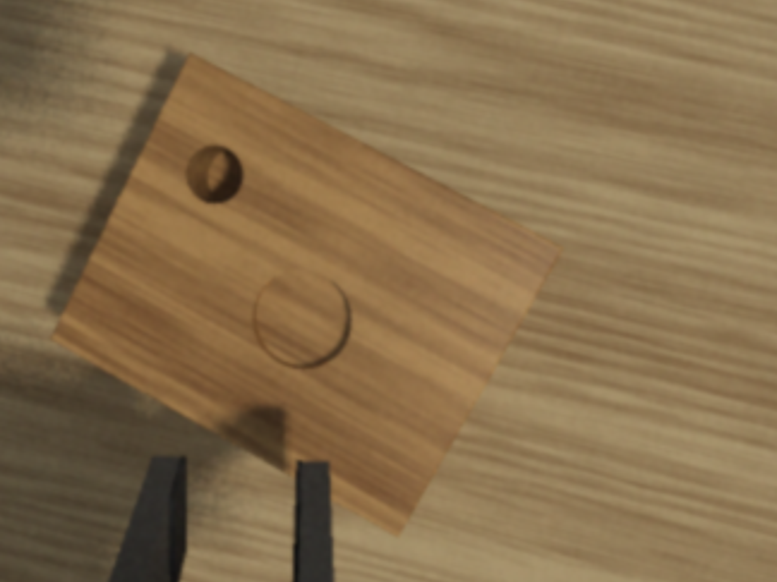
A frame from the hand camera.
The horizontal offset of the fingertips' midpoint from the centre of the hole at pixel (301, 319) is 3.1 cm.
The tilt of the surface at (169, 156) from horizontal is 0°.
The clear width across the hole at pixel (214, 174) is 1.2 cm.
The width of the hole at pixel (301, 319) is 2.1 cm.
